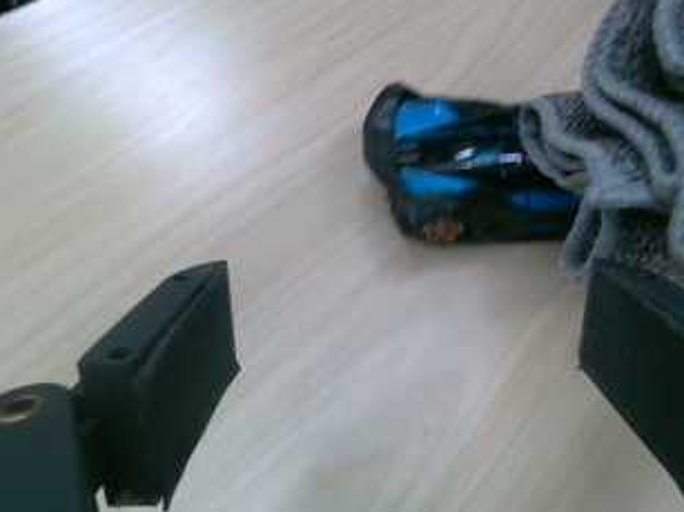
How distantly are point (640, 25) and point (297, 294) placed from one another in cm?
14.3

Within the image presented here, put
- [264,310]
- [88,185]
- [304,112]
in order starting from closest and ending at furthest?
[264,310] → [88,185] → [304,112]

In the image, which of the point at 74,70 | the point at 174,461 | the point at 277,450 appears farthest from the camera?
the point at 74,70

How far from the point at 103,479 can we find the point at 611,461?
15.7 cm

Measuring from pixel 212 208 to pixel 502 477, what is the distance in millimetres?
161

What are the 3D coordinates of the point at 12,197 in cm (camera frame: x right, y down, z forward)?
(-15.5, -2.8, 23.3)

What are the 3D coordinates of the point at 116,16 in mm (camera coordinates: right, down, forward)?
(-143, -152, 312)

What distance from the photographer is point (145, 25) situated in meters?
0.304

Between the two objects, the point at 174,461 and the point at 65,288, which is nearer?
the point at 174,461

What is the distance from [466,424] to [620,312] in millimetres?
98

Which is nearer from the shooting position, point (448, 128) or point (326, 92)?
point (448, 128)

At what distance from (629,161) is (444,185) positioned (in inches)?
2.91

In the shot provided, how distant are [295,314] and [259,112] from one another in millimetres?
121

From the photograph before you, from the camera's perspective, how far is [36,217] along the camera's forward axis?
226mm

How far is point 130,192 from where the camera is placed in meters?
0.231

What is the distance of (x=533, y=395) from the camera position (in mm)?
170

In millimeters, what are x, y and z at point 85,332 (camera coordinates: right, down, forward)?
(-100, 30, 193)

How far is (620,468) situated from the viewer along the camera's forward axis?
0.511 ft

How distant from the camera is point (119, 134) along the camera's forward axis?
25.3 cm

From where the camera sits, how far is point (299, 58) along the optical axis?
280 millimetres

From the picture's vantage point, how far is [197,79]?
0.899ft

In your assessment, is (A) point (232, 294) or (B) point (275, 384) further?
(A) point (232, 294)

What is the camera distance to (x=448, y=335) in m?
0.184
